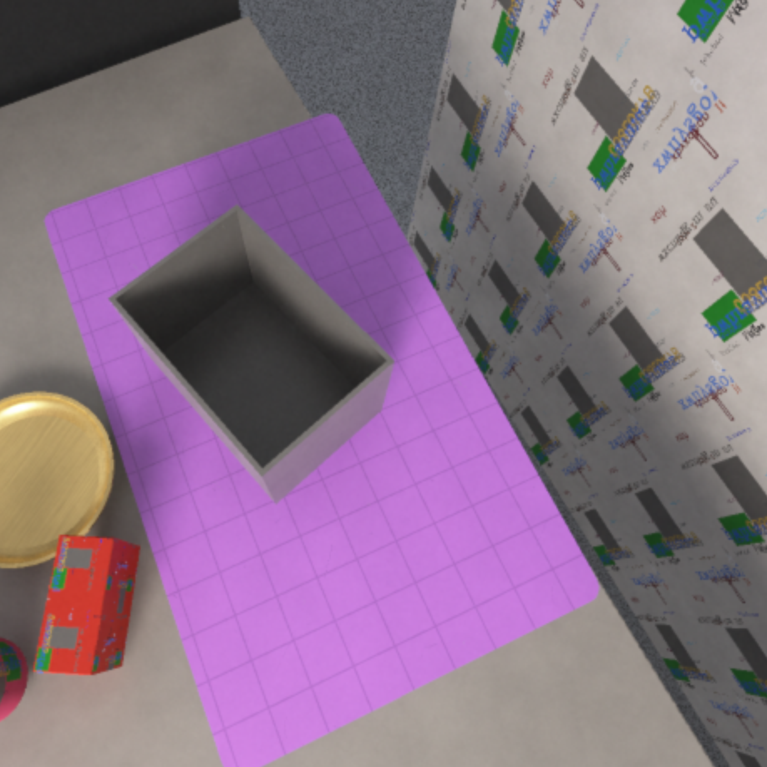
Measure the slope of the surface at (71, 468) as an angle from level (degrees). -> 0 deg
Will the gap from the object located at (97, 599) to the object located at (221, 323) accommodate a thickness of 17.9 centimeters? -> no
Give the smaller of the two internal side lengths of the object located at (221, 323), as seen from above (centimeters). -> 12.3 centimeters
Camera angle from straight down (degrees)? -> 19 deg
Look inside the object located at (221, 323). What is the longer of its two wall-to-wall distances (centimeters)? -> 18.1 centimeters
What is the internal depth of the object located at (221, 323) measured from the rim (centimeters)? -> 12.6 centimeters
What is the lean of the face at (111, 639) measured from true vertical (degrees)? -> 0 deg
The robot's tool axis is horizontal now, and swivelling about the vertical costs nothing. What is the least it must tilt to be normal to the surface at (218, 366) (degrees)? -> 90 deg
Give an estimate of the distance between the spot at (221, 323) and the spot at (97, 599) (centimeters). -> 27.4 centimeters
